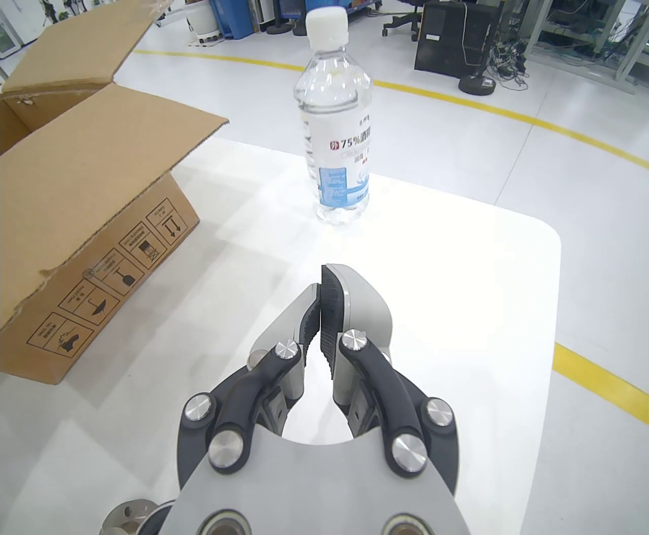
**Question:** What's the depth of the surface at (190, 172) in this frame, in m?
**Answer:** about 0.39 meters

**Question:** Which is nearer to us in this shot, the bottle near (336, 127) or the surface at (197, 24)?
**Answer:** the bottle near (336, 127)

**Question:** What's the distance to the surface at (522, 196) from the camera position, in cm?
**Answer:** about 119 centimeters

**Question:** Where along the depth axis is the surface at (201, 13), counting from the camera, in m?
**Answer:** about 2.61 meters

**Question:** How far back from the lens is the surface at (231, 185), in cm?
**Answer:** about 36 centimeters

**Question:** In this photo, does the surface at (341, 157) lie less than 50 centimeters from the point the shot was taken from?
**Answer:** yes

